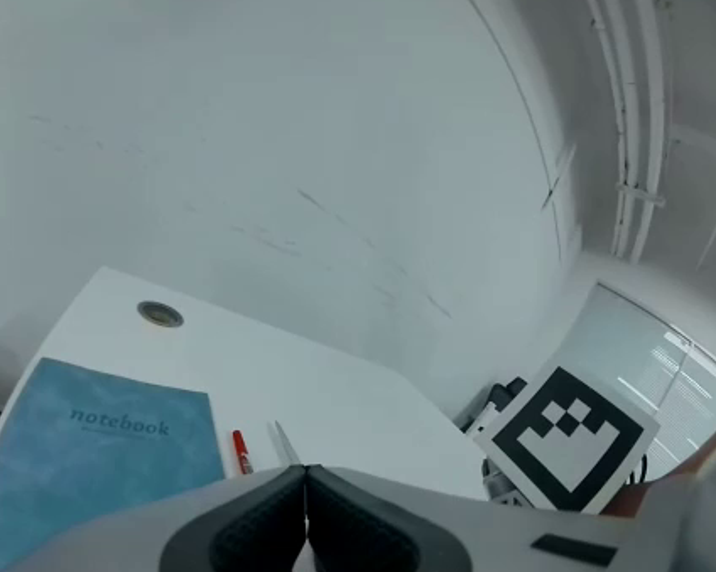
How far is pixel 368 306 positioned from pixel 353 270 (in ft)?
0.55

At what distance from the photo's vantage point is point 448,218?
1.05 metres

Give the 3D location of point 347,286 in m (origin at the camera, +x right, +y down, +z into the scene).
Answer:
(-0.036, -0.001, 0.875)

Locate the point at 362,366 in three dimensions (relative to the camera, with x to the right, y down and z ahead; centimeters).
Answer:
(1.5, 21.4, 66.1)

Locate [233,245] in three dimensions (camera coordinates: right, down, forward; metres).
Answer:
(-0.316, -0.116, 0.618)

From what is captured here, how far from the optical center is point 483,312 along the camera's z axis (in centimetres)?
152.6

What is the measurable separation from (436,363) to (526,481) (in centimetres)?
143.3

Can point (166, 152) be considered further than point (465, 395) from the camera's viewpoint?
No

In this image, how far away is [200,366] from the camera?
0.807ft

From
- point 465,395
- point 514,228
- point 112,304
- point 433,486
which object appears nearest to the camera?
point 112,304

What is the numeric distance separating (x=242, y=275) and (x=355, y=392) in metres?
0.43

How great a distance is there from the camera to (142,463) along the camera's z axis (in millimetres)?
97

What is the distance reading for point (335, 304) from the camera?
867mm

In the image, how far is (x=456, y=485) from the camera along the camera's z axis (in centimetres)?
35.6

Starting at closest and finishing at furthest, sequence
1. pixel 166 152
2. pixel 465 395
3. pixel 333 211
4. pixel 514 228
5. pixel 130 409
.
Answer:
pixel 130 409 < pixel 166 152 < pixel 333 211 < pixel 514 228 < pixel 465 395

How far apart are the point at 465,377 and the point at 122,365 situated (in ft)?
6.35

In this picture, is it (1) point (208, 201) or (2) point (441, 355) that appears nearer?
(1) point (208, 201)

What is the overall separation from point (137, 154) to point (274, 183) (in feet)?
1.10

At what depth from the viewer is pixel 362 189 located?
2.591 feet

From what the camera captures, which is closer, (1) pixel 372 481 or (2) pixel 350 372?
(1) pixel 372 481

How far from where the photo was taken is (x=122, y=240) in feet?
1.46

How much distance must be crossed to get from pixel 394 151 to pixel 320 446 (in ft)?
2.76

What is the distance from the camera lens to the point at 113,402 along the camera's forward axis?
4.68 inches
